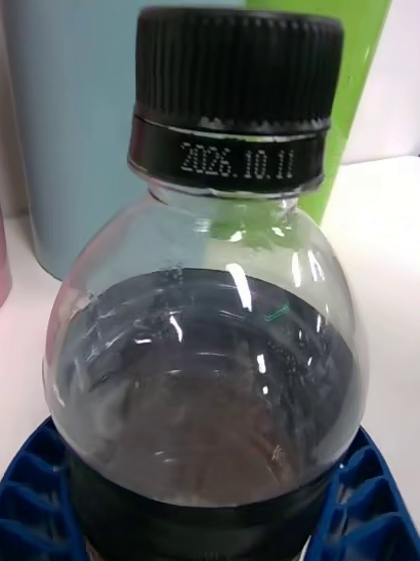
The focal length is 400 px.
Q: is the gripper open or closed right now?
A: closed around a bottle, it seems
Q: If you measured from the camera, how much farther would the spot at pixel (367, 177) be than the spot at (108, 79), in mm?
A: 386 mm.
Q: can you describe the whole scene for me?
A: a clear plastic bottle with a black screw cap and a dark band lower down sits between blue ribbed gripper fingers. behind it on a white surface are a pale blue object and a bright green one, with a bit of something pink at the left edge.
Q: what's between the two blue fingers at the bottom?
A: a clear plastic bottle
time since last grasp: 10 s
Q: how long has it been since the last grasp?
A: it's been 10 seconds since the last grasp.
